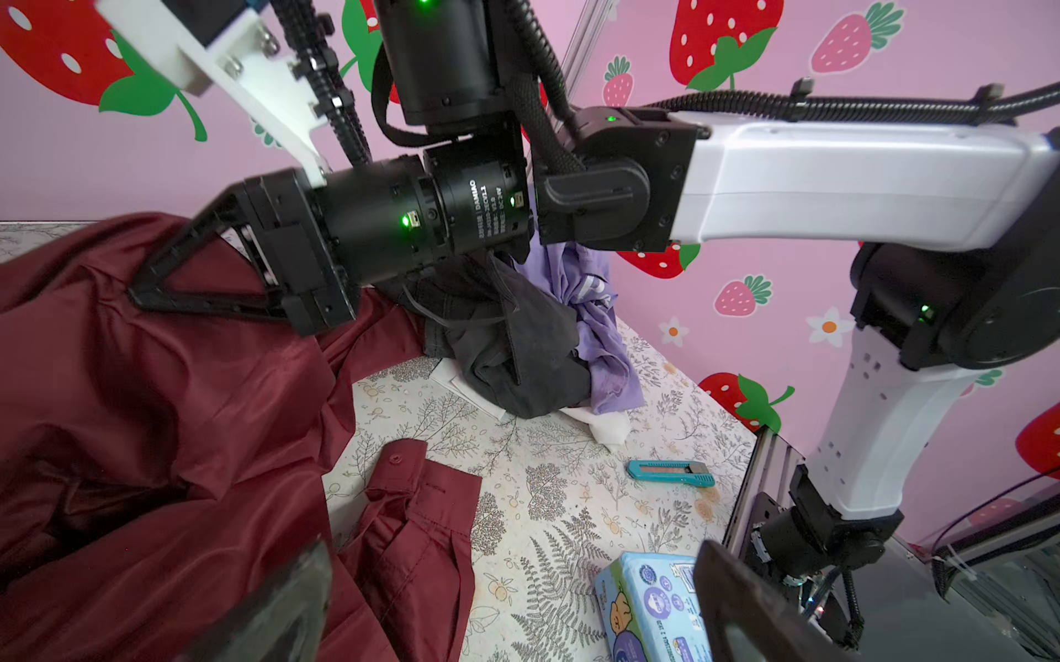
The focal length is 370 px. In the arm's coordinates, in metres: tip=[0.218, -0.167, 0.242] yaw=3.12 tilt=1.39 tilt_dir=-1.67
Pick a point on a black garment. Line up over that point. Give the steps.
Black garment: pixel (498, 325)
Going straight down, the gripper lands: below the image
Offset right in the image ≈ 0.037 m
Offset up in the image ≈ 0.295 m
Image right, in the arm's axes = (cos(yaw), sin(yaw)) = (cos(3.12), sin(3.12)) = (-1.000, 0.022)
Image up, in the arm's axes = (-sin(yaw), cos(yaw)) = (-0.022, -1.000)
Move = offset right · image right + offset up · image up = 0.037 · (-1.000, 0.022) + 0.295 · (-0.022, -1.000) = (-0.043, -0.294) m
Target = tip + move = (0.218, -0.167) + (-0.043, -0.294) = (0.175, -0.461) m
Length of the move = √((-0.043)² + (-0.294)²) = 0.297 m
Already lined up (within 0.02 m)? 0.297 ≥ 0.02, so no
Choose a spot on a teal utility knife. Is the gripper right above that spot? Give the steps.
Teal utility knife: pixel (646, 470)
Going straight down, the gripper lands: below the image
Offset right in the image ≈ 0.268 m
Offset up in the image ≈ 0.234 m
Image right, in the arm's axes = (cos(yaw), sin(yaw)) = (cos(3.12), sin(3.12)) = (-1.000, 0.022)
Image up, in the arm's axes = (-sin(yaw), cos(yaw)) = (-0.022, -1.000)
Move = offset right · image right + offset up · image up = 0.268 · (-1.000, 0.022) + 0.234 · (-0.022, -1.000) = (-0.273, -0.228) m
Target = tip + move = (0.218, -0.167) + (-0.273, -0.228) = (-0.055, -0.395) m
Length of the move = √((-0.273)² + (-0.228)²) = 0.356 m
Lined up (within 0.02 m)? 0.356 ≥ 0.02, so no
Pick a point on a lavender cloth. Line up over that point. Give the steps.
Lavender cloth: pixel (568, 270)
Going straight down, the gripper lands: below the image
Offset right in the image ≈ 0.112 m
Offset up in the image ≈ 0.382 m
Image right, in the arm's axes = (cos(yaw), sin(yaw)) = (cos(3.12), sin(3.12)) = (-1.000, 0.022)
Image up, in the arm's axes = (-sin(yaw), cos(yaw)) = (-0.022, -1.000)
Move = offset right · image right + offset up · image up = 0.112 · (-1.000, 0.022) + 0.382 · (-0.022, -1.000) = (-0.120, -0.380) m
Target = tip + move = (0.218, -0.167) + (-0.120, -0.380) = (0.098, -0.547) m
Length of the move = √((-0.120)² + (-0.380)²) = 0.398 m
Already lined up (within 0.02 m)? 0.398 ≥ 0.02, so no
